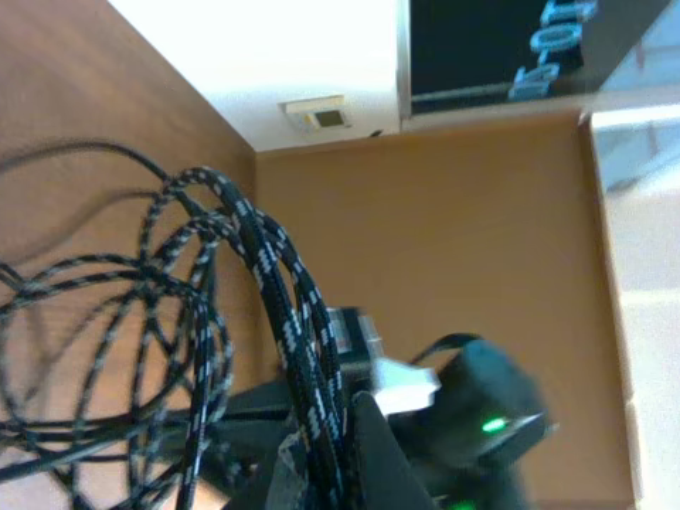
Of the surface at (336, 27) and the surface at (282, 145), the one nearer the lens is the surface at (336, 27).
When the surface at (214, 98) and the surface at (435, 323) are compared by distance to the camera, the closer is the surface at (214, 98).
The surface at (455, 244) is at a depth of 41.7 inches.
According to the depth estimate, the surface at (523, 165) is 41.6 inches from the camera.
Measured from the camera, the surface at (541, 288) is 39.9 inches away.
